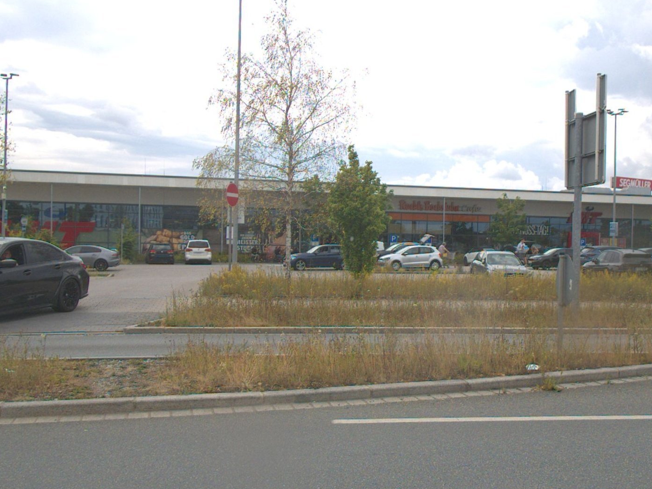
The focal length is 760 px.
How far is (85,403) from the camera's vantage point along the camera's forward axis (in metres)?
6.50

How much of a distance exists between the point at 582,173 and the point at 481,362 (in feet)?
28.6

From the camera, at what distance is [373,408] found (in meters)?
6.83

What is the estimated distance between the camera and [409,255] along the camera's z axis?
148 feet

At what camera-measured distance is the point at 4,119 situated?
21834 mm

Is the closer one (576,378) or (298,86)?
(576,378)

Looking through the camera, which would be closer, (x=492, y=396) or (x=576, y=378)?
(x=492, y=396)

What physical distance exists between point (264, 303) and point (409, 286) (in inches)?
224

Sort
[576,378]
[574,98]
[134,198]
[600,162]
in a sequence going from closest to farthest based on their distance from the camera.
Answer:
[576,378], [600,162], [574,98], [134,198]

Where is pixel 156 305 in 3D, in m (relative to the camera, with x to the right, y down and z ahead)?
(-3.74, 1.30, 17.10)

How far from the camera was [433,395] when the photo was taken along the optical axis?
7312mm

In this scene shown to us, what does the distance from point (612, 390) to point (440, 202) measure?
63725 mm

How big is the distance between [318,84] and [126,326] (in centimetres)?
1045

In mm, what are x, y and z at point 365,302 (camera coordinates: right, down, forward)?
(816, 1153, 15687)

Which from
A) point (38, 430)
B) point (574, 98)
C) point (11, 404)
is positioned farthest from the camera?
point (574, 98)

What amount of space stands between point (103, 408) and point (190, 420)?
769 mm

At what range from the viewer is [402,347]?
8.11 m

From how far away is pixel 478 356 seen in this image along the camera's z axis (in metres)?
8.25

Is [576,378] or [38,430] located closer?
[38,430]

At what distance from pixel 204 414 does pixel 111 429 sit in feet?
2.75

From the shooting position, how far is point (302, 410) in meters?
6.68

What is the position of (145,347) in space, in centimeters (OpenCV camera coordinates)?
(-256, 140, 1101)

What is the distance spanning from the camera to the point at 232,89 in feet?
75.3
